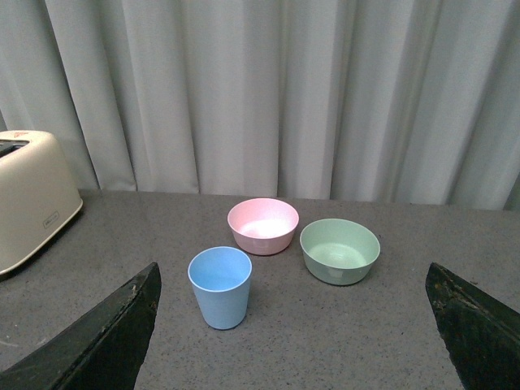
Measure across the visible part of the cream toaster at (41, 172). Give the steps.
Physical size ≈ 20.1 cm
Opposite edges: (41, 132), (41, 246)
Size in pixels = 246 - 132 = 114 px
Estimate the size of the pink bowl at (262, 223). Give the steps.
Physical size ≈ 11.5 cm
Opposite edges: (230, 226), (296, 226)
Size in pixels = 296 - 230 = 66 px
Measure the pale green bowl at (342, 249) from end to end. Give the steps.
Physical size ≈ 11.6 cm
Opposite edges: (303, 251), (379, 251)
Size in pixels = 379 - 303 = 76 px
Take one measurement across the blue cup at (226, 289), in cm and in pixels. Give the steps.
Physical size ≈ 10.1 cm
Opposite edges: (212, 248), (238, 323)
Size in pixels = √((238 - 212)² + (323 - 248)²) = 79 px
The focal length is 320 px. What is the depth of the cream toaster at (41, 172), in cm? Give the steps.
Depth = focal length · physical size / size in pixels = 320 · 20.1 / 114 = 56.4 cm
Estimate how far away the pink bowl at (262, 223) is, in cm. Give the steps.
Depth = focal length · physical size / size in pixels = 320 · 11.5 / 66 = 55.8 cm
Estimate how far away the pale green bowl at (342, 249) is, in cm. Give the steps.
Depth = focal length · physical size / size in pixels = 320 · 11.6 / 76 = 48.8 cm
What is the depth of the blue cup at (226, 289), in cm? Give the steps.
Depth = focal length · physical size / size in pixels = 320 · 10.1 / 79 = 40.9 cm
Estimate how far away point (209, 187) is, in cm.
73.0
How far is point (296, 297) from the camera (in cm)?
45.9
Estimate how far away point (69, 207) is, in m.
0.60
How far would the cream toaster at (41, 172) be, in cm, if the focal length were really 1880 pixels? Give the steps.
Depth = focal length · physical size / size in pixels = 1880 · 20.1 / 114 = 331.5 cm
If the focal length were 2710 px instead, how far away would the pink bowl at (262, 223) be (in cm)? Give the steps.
Depth = focal length · physical size / size in pixels = 2710 · 11.5 / 66 = 472.2 cm
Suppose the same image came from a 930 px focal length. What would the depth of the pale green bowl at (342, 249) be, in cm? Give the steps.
Depth = focal length · physical size / size in pixels = 930 · 11.6 / 76 = 141.9 cm
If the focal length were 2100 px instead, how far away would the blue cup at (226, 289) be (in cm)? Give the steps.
Depth = focal length · physical size / size in pixels = 2100 · 10.1 / 79 = 268.5 cm
